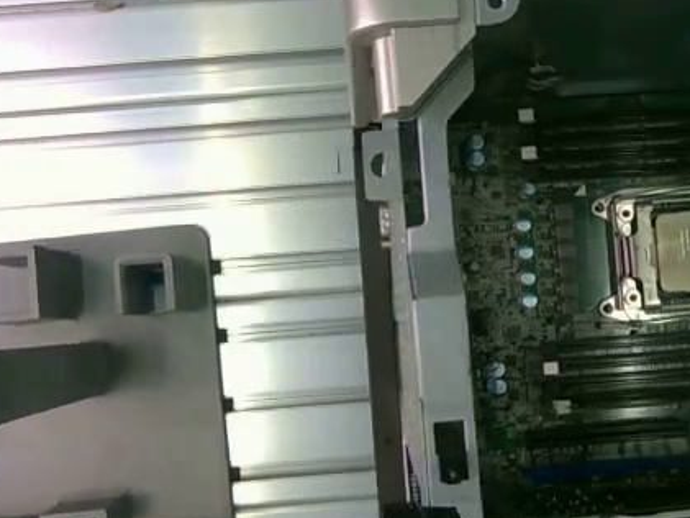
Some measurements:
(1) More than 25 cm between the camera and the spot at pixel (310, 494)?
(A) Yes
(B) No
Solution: A
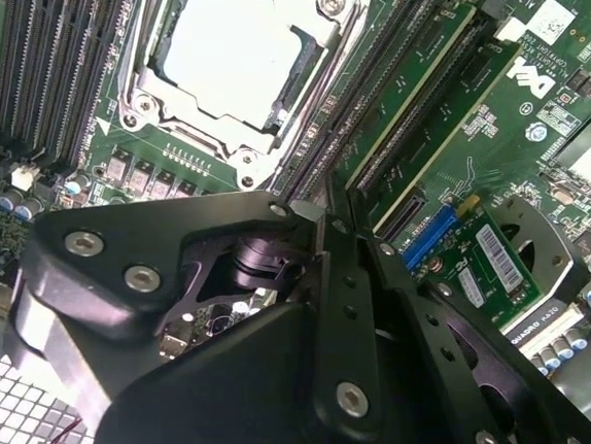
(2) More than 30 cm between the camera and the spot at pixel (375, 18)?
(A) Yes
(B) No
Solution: B
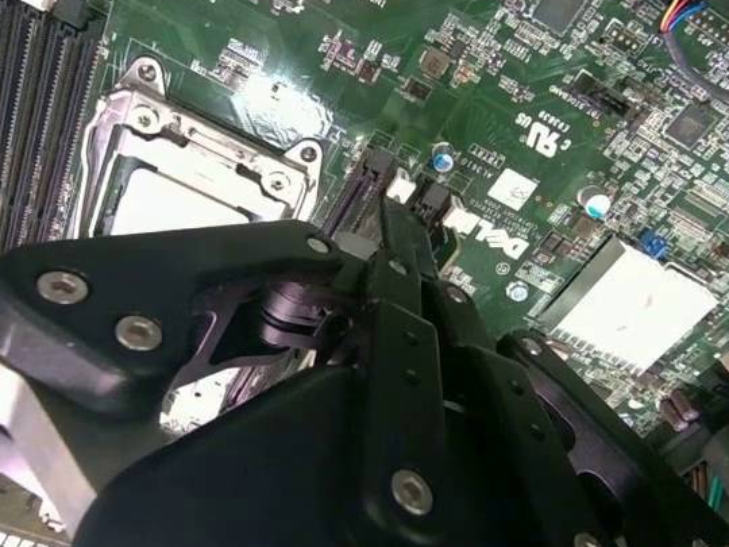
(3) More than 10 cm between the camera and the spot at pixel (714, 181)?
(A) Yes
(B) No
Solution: A
